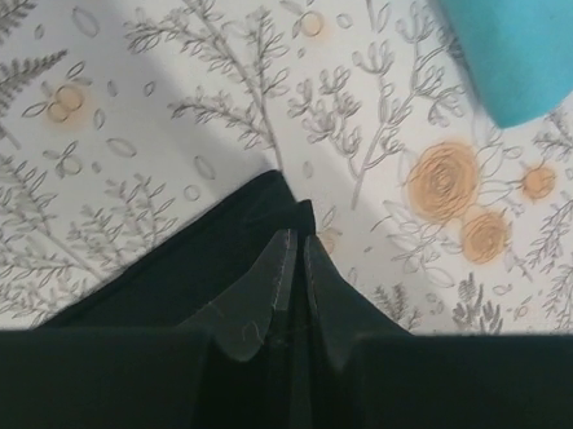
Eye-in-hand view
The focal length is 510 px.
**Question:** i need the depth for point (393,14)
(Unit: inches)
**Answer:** 7.9 in.

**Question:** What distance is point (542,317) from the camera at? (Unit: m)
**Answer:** 0.282 m.

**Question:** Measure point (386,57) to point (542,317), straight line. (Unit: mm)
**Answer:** 177 mm.

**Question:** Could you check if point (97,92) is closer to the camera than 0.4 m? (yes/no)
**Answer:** Yes.

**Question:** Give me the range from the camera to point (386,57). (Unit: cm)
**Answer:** 20.7 cm.

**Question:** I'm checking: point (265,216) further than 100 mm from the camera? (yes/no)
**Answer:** Yes.

